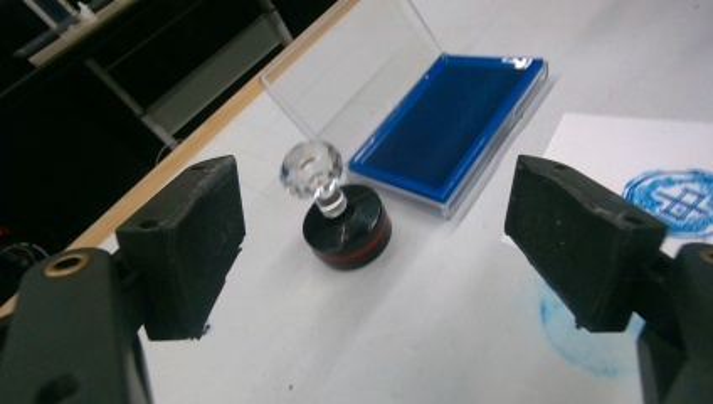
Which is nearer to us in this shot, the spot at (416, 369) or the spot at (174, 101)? Between the spot at (416, 369) and the spot at (174, 101), the one that comes first in depth is the spot at (416, 369).
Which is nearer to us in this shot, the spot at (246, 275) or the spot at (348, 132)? Between the spot at (246, 275) and the spot at (348, 132), the one that comes first in depth is the spot at (246, 275).
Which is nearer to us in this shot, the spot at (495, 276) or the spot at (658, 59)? Between the spot at (495, 276) and the spot at (658, 59), the one that comes first in depth is the spot at (495, 276).
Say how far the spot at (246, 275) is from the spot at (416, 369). The spot at (246, 275) and the spot at (416, 369) are 139 mm apart.
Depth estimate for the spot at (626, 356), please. The camera is separated from the spot at (626, 356) by 146 mm.
